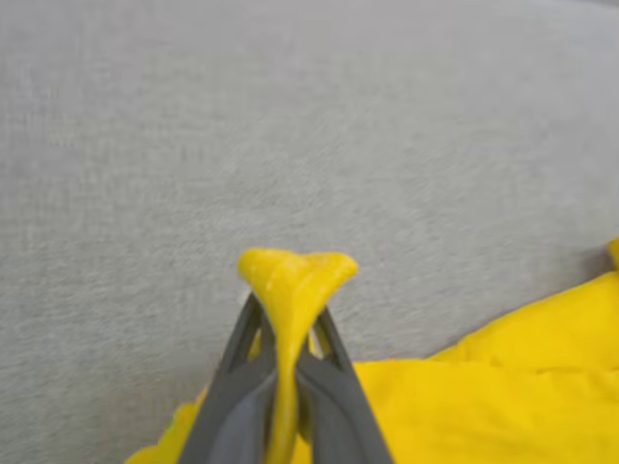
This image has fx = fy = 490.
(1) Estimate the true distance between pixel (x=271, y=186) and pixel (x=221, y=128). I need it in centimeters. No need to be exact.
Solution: 4 centimeters.
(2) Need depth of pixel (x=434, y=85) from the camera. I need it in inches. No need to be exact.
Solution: 12 inches.
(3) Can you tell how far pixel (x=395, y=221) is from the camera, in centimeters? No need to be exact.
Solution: 23 centimeters.
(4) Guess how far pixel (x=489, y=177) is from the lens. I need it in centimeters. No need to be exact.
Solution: 27 centimeters.
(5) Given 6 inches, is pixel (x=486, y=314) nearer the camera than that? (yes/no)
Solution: No.
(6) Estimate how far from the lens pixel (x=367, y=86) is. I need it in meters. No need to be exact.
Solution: 0.28 meters.
